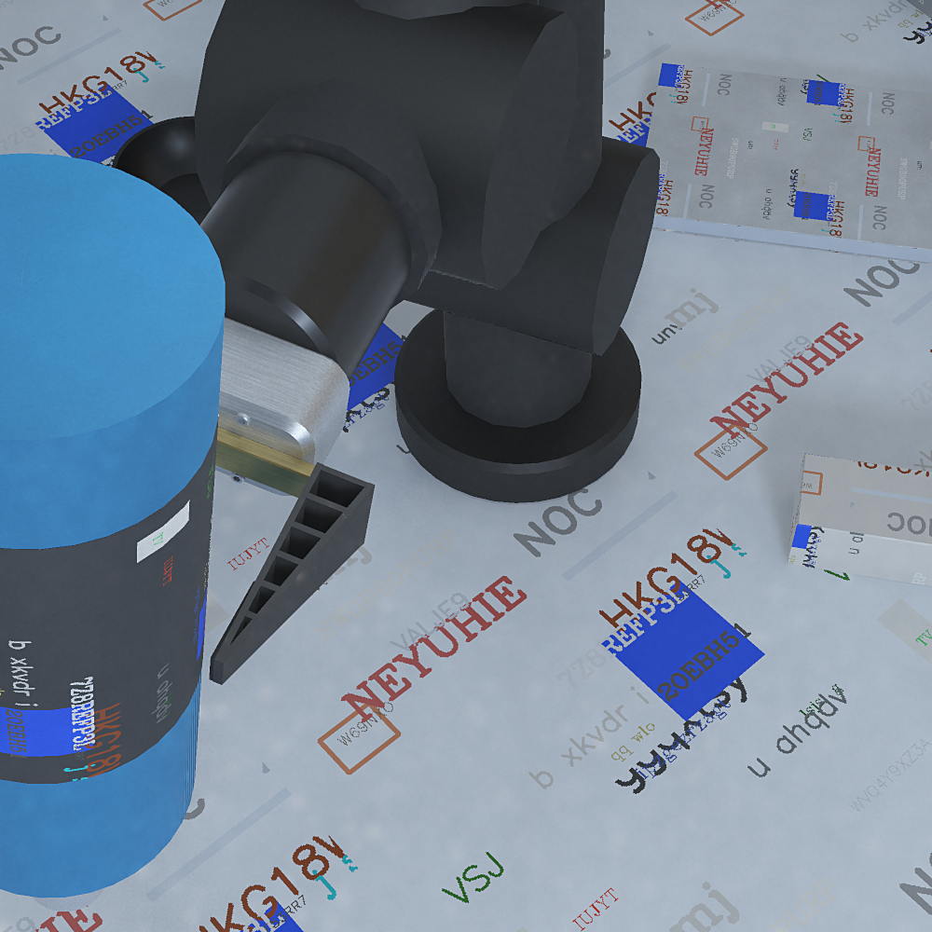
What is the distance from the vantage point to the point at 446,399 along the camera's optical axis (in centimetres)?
96.7

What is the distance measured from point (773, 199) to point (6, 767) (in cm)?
74.1

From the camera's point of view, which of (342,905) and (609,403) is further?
(609,403)

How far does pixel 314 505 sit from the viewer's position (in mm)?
537

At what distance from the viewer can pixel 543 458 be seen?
37.04 inches

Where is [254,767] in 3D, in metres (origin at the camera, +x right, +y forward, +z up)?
(-0.107, 0.869, -0.153)

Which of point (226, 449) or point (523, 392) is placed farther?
point (523, 392)

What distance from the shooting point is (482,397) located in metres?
0.942

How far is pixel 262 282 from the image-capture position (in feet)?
1.834

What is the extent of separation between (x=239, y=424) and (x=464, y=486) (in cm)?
41.7

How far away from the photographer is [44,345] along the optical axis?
1.228ft

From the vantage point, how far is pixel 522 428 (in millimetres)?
954

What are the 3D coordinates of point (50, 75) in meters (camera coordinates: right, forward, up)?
(-0.290, 1.195, 0.274)

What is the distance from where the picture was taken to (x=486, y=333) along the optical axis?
2.942ft

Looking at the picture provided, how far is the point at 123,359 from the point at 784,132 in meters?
0.827

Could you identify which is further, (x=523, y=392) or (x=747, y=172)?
(x=747, y=172)

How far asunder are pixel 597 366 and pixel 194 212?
0.301m
